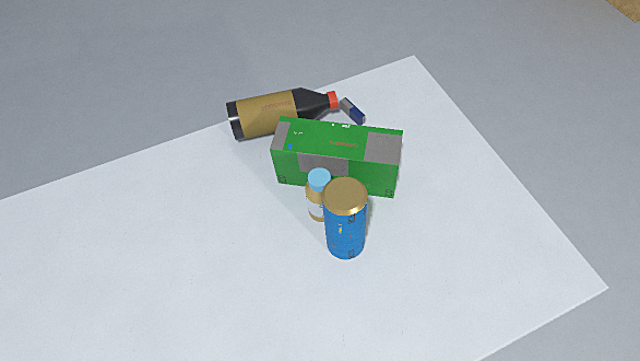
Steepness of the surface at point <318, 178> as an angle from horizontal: 0 deg
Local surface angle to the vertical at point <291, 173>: 0 deg
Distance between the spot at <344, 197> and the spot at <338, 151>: 11 centimetres
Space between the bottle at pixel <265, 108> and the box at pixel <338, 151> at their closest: 3 centimetres
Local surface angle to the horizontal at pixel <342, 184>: 1 deg
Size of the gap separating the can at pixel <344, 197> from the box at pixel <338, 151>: 6 centimetres
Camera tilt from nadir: 34 deg
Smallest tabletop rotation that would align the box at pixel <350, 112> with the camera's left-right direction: 54 deg
